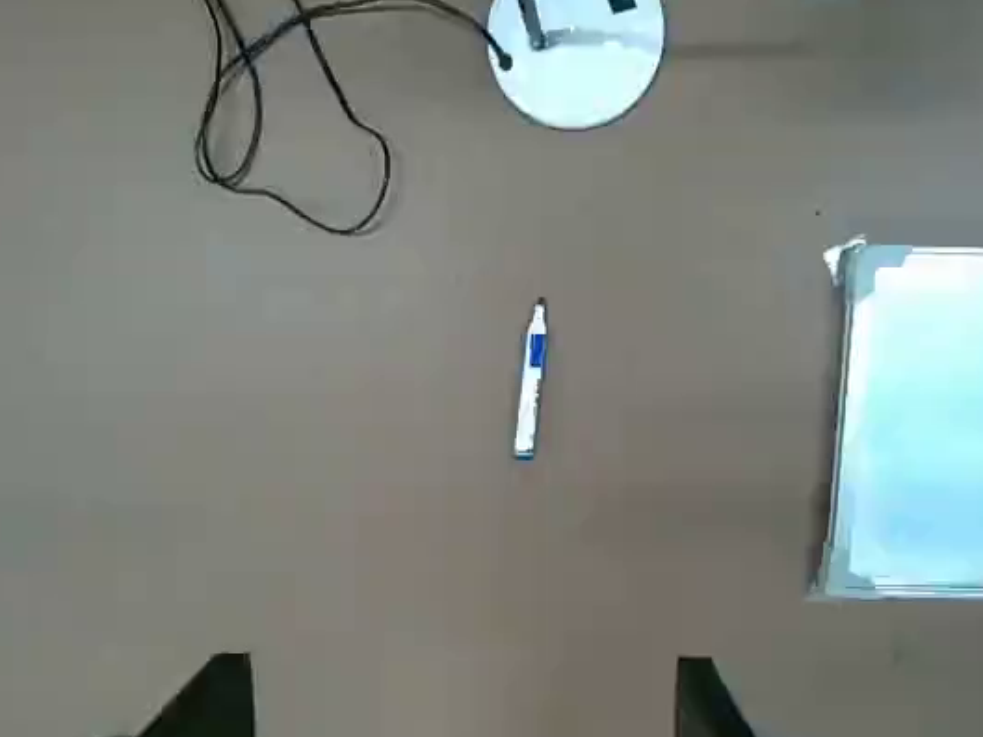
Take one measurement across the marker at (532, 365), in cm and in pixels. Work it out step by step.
Actual span ≈ 13.7 cm
Edges: (522, 459), (541, 297)
Span in pixels = √((541 - 522)² + (459 - 297)²) = 163 px
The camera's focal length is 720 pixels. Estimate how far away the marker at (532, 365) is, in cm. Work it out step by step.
Depth = focal length × actual span / span in pixels = 720 × 13.7 / 163 = 60.5 cm
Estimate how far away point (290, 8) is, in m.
0.576
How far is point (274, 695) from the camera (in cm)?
65.8
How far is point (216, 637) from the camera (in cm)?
65.3
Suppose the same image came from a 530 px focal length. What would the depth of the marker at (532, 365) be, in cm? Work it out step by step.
Depth = focal length × actual span / span in pixels = 530 × 13.7 / 163 = 44.5 cm
